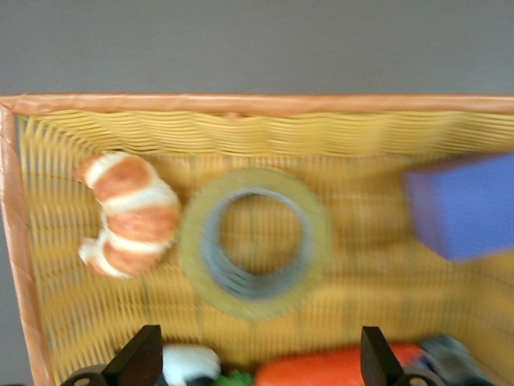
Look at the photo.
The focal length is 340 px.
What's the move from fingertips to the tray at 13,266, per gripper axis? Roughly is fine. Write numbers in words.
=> Left by eighteen centimetres, then up by two centimetres, then forward by eight centimetres.
